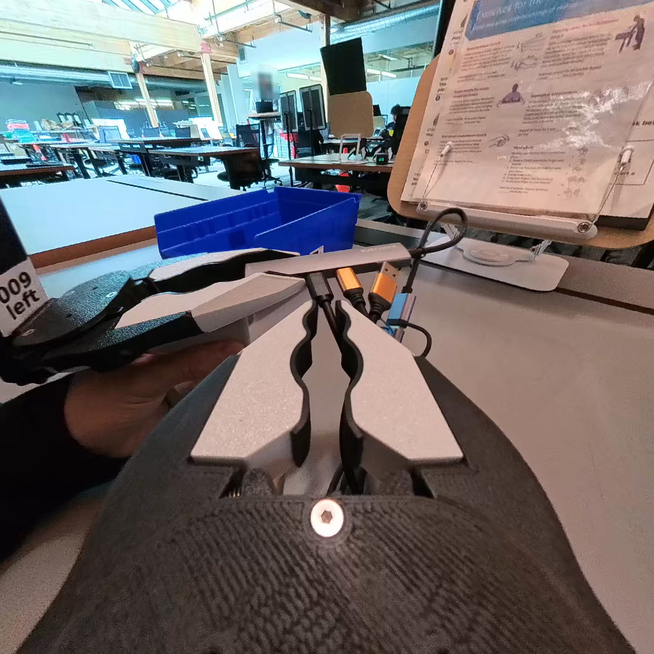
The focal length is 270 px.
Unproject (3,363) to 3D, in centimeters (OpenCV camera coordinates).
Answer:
(-18.1, 2.1, 15.4)

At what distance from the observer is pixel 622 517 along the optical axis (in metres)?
0.173

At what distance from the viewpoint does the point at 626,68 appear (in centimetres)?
30.3

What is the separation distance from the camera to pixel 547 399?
0.247m

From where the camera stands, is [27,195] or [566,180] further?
[27,195]

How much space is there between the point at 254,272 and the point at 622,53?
0.479 m

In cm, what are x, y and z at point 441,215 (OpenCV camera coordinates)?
(9.4, -9.1, 22.5)

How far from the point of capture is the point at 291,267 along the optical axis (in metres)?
0.165

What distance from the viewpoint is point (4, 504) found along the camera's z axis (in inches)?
6.10

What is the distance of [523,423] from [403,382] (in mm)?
212

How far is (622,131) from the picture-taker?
30.6cm

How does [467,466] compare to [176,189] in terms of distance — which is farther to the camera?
[176,189]

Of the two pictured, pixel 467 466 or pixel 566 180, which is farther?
pixel 566 180

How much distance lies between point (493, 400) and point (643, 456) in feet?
0.329

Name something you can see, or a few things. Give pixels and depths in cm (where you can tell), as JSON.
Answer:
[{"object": "black cable", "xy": [330, 318]}, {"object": "hub", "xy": [339, 260], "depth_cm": 16.8}, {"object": "blue bin", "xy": [262, 223]}, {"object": "blue adapter", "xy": [399, 308], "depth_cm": 15.5}, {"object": "grey table", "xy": [530, 371], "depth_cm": 27.6}]

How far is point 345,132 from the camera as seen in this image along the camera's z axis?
1.855 meters

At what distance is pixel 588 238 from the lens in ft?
1.074

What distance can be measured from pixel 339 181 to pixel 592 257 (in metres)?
2.082
